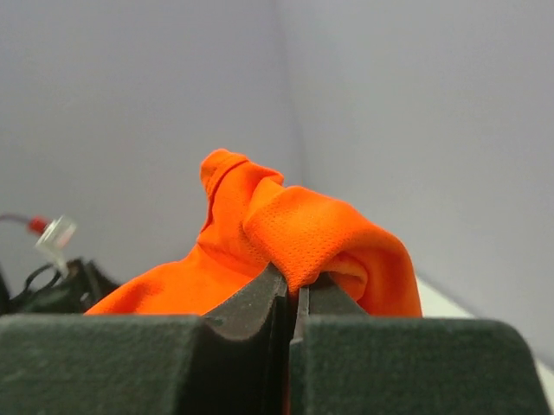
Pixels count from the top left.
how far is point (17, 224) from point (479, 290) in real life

approx 85.3 centimetres

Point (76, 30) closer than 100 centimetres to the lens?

Yep

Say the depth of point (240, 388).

5.2 centimetres from the camera.

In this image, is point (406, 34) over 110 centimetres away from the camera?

Nope

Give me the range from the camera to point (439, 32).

It's 51.2 centimetres away.

